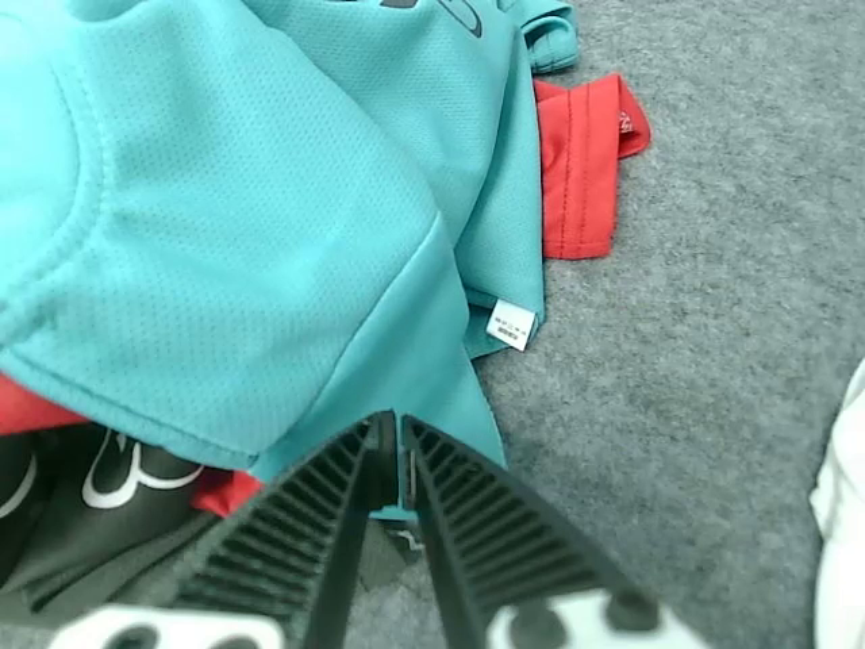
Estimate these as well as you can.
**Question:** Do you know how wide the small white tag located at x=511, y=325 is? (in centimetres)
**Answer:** About 1.4 cm.

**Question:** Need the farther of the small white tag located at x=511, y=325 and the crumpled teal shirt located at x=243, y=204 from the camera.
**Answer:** The small white tag.

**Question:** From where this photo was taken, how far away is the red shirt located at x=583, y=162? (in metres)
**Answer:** About 0.210 m.

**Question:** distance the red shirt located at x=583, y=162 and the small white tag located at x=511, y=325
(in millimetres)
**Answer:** About 64 mm.

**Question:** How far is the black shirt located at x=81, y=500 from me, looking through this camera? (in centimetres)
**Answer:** About 14.0 cm.

